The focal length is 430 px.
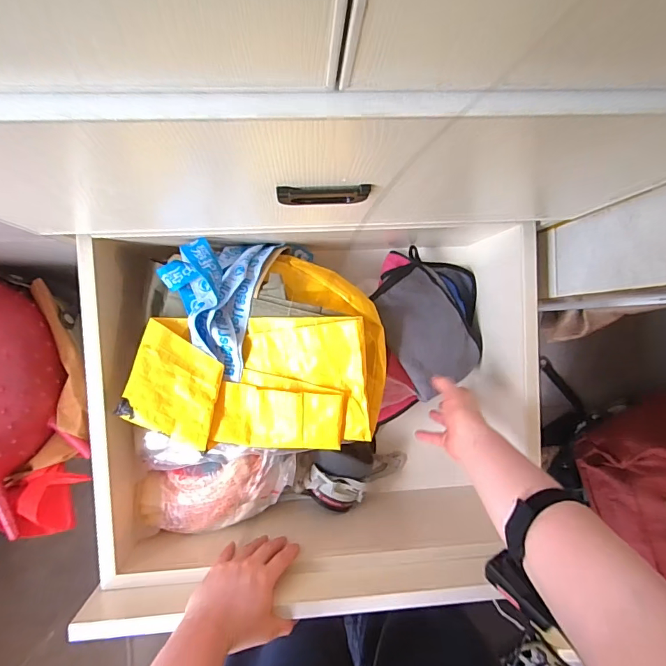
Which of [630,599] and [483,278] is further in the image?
[483,278]

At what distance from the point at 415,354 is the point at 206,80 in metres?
0.450

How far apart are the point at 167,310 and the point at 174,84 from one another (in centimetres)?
27.8

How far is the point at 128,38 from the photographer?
47.7 centimetres

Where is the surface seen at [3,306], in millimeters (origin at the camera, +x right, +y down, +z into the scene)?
(-497, -41, 648)

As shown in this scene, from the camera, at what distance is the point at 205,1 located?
506 millimetres

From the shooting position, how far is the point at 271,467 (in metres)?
0.616

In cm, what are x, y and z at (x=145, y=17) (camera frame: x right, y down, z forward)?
(-20.9, -35.3, 47.9)

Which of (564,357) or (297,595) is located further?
(564,357)

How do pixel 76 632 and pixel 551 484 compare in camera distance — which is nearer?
pixel 551 484

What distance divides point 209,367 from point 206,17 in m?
0.421

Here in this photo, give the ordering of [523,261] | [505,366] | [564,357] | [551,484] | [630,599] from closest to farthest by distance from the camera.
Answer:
[630,599] → [551,484] → [523,261] → [505,366] → [564,357]

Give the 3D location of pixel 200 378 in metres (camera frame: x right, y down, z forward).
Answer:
(-0.168, 0.058, 0.546)

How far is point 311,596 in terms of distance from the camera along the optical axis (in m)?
0.522

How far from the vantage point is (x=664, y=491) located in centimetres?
89.6

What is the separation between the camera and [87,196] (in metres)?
0.502

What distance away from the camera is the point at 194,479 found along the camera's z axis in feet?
1.897

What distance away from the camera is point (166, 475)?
0.598 metres

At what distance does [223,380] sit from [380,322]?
22.0 centimetres

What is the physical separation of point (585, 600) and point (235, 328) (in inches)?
17.57

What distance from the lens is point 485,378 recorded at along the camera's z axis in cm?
69.6

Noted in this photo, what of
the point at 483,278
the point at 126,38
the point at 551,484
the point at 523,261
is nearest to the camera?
the point at 551,484

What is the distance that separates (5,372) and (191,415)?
11.95 inches
